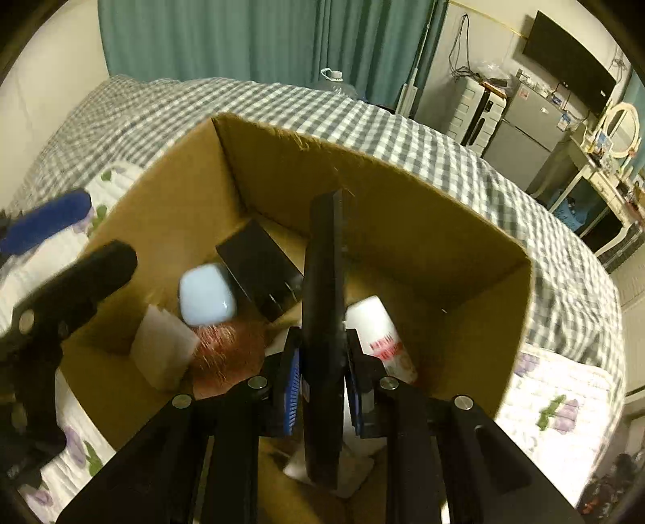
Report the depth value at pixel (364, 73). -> about 150.6cm
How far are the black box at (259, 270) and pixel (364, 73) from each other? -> about 211.0cm
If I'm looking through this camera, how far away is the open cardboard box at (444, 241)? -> about 13.2cm
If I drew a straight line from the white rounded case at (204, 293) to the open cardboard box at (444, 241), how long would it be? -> about 17.2cm
